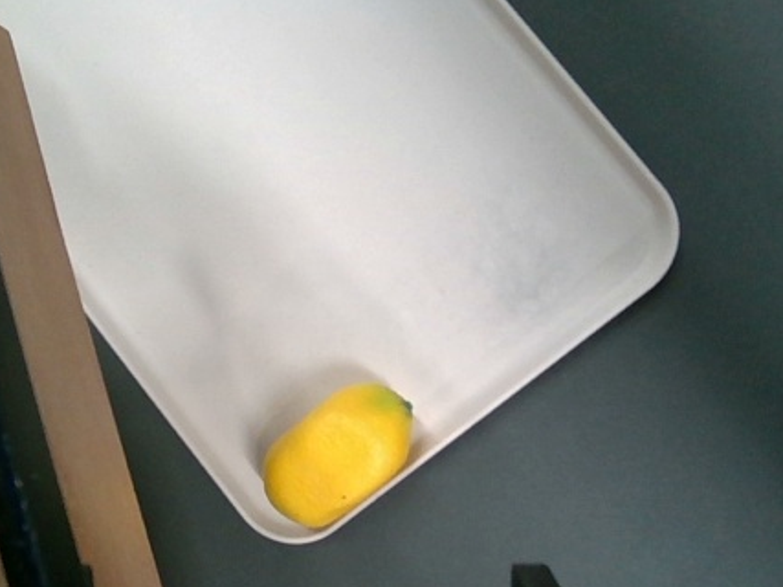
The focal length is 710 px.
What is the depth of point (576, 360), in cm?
36.2
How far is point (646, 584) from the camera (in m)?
0.362
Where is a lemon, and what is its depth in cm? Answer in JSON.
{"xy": [345, 448], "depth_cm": 33.5}
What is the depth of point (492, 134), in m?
0.361
